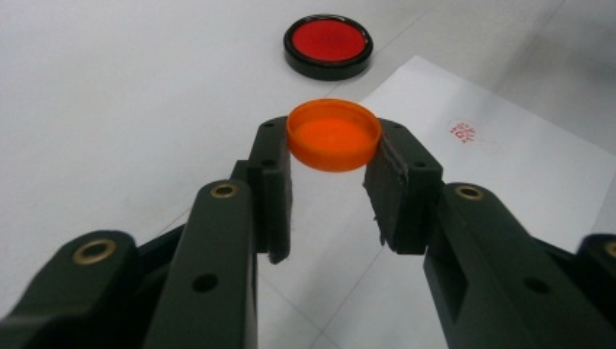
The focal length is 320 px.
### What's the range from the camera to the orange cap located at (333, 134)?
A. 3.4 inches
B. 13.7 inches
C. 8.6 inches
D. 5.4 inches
A. 3.4 inches

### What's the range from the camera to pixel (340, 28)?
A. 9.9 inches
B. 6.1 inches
A. 9.9 inches

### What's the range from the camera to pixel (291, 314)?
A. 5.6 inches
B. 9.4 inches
A. 5.6 inches

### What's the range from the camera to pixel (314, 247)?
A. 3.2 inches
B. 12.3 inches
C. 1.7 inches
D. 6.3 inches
D. 6.3 inches

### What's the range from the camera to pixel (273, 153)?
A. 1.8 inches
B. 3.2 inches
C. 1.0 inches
B. 3.2 inches

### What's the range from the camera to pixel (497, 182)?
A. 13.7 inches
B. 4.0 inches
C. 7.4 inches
C. 7.4 inches

